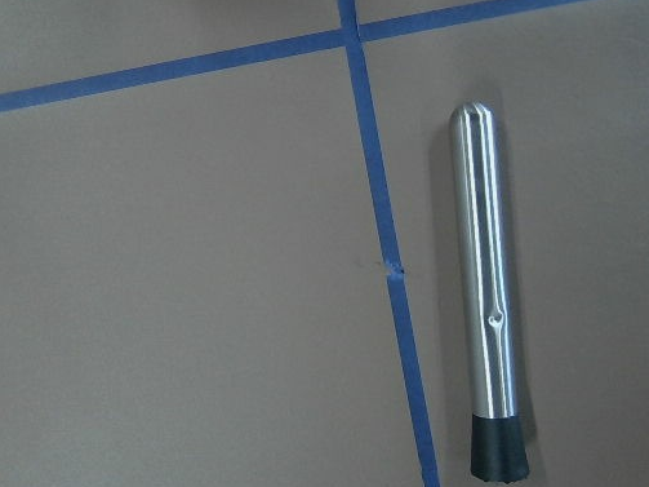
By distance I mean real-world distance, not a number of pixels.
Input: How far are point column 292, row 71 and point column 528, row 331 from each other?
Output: approximately 20.2 centimeters
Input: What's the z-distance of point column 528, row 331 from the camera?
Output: approximately 35.2 centimeters
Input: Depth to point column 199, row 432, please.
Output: approximately 35.2 centimeters
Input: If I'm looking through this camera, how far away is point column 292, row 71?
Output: approximately 34.3 centimeters
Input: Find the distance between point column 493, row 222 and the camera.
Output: approximately 33.5 centimeters
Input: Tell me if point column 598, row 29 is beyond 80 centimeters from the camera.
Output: no
